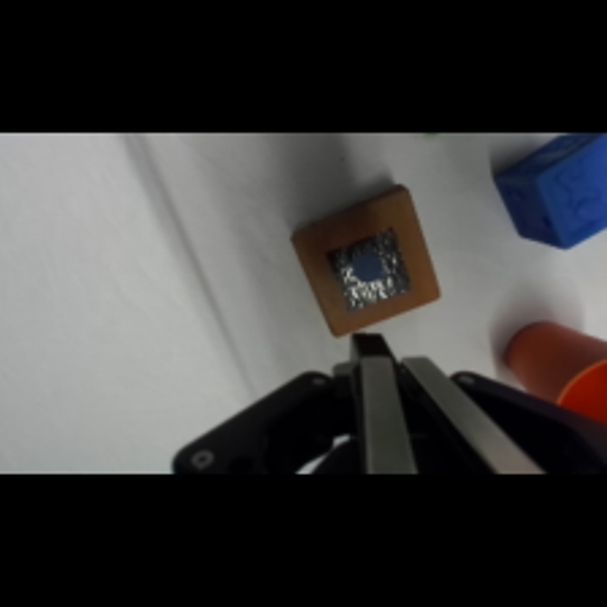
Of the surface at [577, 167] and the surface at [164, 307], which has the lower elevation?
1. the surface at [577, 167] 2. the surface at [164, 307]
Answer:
2
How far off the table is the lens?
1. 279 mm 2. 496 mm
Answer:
1
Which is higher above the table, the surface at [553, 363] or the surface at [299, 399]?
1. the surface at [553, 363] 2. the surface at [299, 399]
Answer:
2
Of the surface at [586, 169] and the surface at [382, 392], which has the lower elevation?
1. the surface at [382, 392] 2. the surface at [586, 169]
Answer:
2
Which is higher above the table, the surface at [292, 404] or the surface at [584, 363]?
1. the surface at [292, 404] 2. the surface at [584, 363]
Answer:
1
